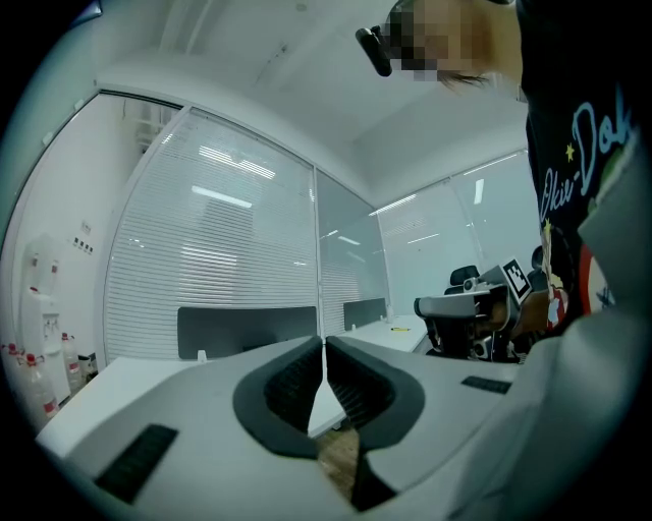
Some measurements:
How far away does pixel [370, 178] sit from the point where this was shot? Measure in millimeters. 2295 millimeters
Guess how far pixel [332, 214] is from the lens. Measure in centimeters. 143.7 centimeters
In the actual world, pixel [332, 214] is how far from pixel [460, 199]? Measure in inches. 61.4 inches
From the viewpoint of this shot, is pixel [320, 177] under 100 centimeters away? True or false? False
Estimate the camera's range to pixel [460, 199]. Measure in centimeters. 139.7 centimeters
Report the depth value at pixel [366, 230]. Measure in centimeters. 184.1 centimeters
